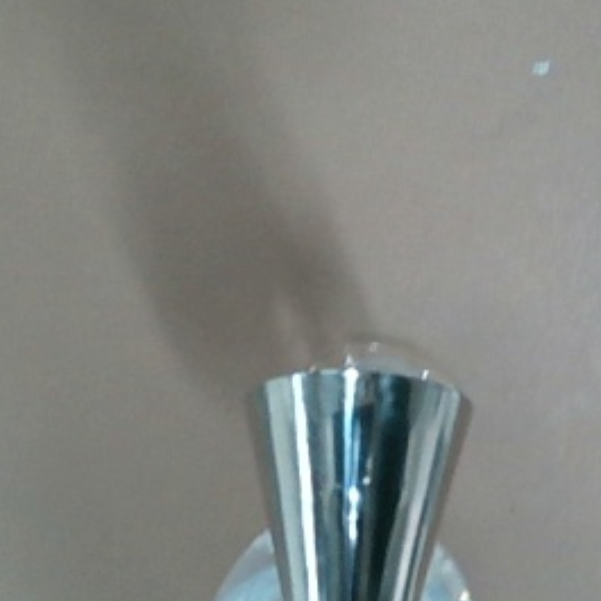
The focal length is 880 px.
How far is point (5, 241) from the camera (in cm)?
34.5
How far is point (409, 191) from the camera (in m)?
0.33
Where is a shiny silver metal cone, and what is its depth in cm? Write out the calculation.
Position in the image: (357, 445)
Edge pixels: (267, 501), (429, 544)
Size in pixels = sqrt((429 - 267)^2 + (544 - 501)^2) = 168 px
True size ≈ 2.8 cm
Depth = focal length * true size / size in pixels = 880 * 2.8 / 168 = 14.7 cm
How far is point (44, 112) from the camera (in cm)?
32.4
